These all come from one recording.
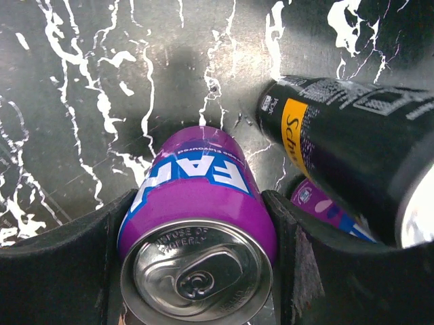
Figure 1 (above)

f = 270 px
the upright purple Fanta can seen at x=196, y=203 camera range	94 millimetres
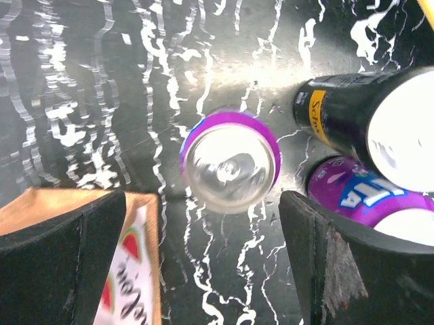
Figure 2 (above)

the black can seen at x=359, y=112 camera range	126 millimetres
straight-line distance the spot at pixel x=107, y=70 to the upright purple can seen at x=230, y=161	179 millimetres
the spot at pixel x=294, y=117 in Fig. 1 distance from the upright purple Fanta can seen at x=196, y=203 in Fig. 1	79 millimetres
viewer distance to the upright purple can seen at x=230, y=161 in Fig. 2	155 millimetres
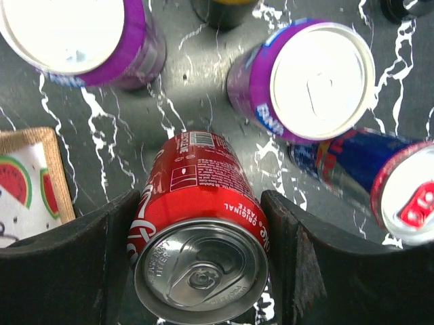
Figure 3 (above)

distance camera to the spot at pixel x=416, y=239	136 millimetres
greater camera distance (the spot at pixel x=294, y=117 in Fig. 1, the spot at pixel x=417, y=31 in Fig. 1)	the spot at pixel x=417, y=31 in Fig. 1
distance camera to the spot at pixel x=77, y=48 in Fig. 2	254 millimetres
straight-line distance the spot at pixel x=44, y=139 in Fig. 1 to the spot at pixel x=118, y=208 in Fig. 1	125 millimetres
